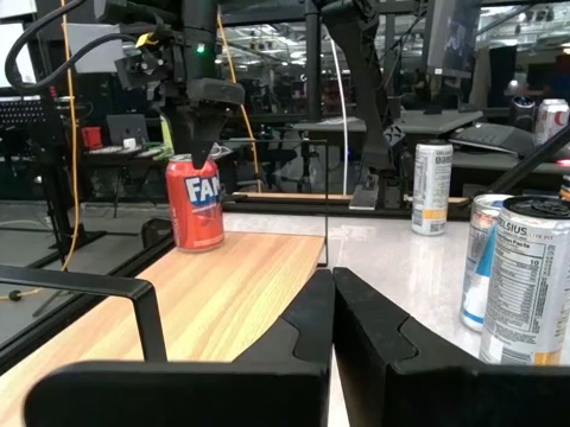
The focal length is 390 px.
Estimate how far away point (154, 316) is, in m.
0.14
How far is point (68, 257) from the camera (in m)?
2.68
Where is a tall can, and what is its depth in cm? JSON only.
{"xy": [543, 224], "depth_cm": 25.6}
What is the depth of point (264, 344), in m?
0.06
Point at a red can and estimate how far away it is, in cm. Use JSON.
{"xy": [191, 184], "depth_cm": 46.7}
